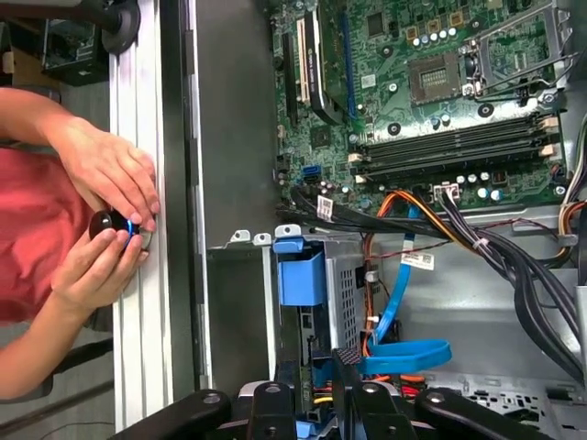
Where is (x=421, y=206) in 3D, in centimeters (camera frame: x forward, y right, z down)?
(27.4, 9.8, -1.4)

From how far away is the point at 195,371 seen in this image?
22.8 cm

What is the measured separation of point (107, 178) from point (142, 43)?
0.694 feet

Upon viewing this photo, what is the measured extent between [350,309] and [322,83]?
17.8cm

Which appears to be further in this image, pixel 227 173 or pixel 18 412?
pixel 18 412

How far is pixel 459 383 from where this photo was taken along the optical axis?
1.020ft

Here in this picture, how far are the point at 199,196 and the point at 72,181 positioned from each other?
0.358 metres

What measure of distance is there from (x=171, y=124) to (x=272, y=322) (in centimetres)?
14.7

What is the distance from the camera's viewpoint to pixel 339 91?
0.323 meters

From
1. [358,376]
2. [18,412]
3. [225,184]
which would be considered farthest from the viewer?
[18,412]

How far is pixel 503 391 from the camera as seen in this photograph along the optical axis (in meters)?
0.293

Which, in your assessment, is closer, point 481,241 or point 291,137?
point 481,241

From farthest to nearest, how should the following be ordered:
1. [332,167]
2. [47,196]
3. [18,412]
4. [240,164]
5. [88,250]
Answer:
[18,412], [47,196], [88,250], [332,167], [240,164]

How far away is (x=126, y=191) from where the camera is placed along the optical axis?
461 millimetres

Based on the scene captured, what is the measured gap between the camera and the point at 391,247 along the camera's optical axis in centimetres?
30.3

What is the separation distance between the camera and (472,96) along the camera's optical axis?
0.999 feet

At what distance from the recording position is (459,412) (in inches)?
3.96

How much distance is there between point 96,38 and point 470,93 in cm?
193.9

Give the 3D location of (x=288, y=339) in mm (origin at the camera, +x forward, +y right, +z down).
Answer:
(222, -2, 70)

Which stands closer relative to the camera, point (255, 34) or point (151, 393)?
point (255, 34)

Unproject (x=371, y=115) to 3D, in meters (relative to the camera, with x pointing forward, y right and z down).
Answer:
(0.345, 0.075, -0.104)

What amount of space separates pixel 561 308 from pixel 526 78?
0.182 m

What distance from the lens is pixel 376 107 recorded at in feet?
1.125
